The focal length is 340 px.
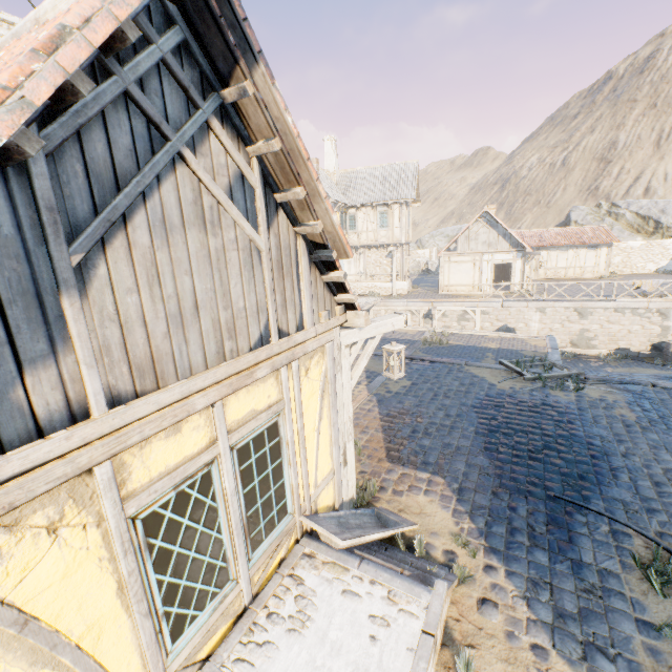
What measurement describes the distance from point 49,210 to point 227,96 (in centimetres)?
153

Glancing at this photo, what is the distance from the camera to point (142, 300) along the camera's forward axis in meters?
2.15

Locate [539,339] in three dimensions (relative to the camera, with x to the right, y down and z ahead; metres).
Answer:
(8.11, 0.15, 13.41)

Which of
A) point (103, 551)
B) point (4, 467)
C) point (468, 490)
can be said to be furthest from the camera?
point (468, 490)

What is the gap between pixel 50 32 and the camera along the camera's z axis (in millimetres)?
1316

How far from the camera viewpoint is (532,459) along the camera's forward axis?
245 inches

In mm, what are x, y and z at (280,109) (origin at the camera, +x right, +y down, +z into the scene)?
(-418, -1715, 2547)

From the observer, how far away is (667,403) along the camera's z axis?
26.0ft

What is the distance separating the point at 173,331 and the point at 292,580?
2.83m

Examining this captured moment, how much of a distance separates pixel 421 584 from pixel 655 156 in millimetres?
76941

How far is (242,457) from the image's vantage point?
3021mm

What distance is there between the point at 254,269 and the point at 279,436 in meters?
1.71

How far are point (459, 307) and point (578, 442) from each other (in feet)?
54.6

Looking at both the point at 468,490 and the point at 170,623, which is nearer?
the point at 170,623

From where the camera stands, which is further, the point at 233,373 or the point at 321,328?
the point at 321,328

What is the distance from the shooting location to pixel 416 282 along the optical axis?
3403 centimetres

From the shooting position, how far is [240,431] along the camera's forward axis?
2936 millimetres

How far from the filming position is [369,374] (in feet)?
35.3

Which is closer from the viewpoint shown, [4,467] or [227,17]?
[4,467]

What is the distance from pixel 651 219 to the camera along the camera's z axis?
110 ft

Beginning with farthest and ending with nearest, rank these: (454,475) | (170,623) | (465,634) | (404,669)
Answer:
(454,475) → (465,634) → (404,669) → (170,623)

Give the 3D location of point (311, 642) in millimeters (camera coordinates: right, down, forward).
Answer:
(-211, 2623, 2879)

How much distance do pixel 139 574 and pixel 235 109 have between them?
3.40 metres
